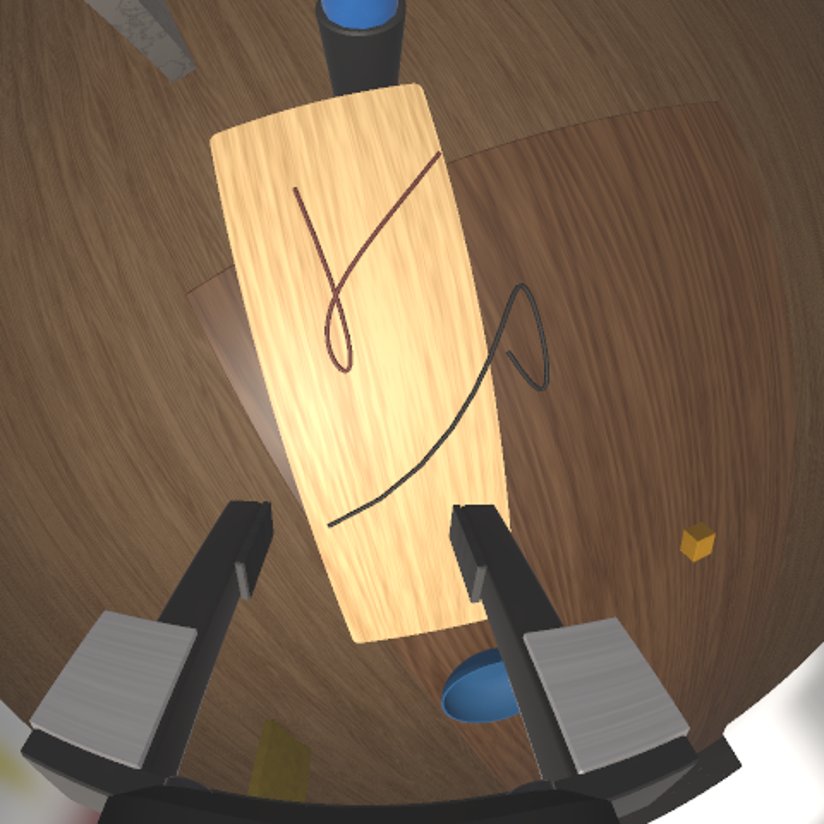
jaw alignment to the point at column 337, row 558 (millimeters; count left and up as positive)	[31, -206]
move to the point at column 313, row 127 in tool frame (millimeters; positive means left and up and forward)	[47, 235, 262]
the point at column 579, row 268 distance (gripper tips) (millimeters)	349
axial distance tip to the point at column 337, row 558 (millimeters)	261
